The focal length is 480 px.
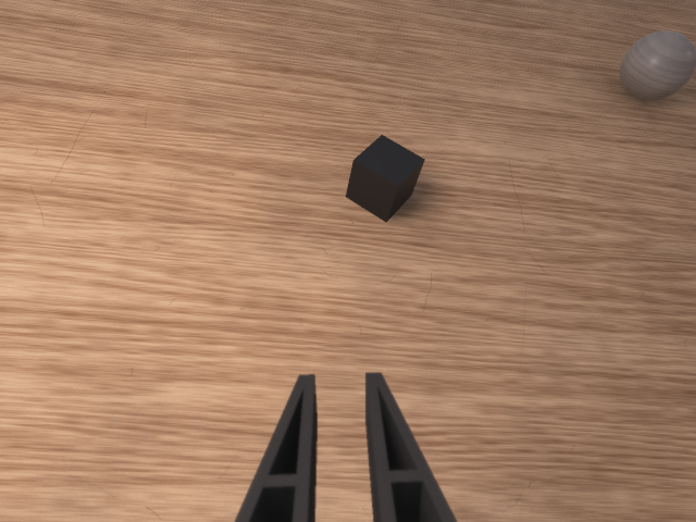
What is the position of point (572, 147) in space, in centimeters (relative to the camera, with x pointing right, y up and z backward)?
(17.8, 9.0, -37.8)

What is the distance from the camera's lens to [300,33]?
415 mm

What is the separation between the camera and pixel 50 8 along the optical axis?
381mm

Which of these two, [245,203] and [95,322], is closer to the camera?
[95,322]

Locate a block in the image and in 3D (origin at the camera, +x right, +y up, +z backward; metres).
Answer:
[384, 177], at (0.021, 0.049, -0.279)

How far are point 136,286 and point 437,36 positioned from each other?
0.356m

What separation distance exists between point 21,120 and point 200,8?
187mm

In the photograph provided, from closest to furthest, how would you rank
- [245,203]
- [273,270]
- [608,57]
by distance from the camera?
[273,270], [245,203], [608,57]

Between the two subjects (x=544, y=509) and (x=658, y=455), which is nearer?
(x=544, y=509)

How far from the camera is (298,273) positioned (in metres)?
0.270

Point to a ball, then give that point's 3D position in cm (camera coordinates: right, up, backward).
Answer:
(658, 65), at (25.7, 16.1, -39.4)

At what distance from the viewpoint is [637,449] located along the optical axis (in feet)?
0.787

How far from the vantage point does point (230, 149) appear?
1.048 feet

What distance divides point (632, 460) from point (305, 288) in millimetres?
187

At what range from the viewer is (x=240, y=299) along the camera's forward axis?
25.5 cm

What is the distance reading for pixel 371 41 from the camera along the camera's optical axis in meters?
0.424

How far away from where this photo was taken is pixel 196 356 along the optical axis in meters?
0.234

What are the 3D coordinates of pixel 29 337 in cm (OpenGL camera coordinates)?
(-15.1, -3.6, -22.7)

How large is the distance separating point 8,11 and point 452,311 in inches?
15.96
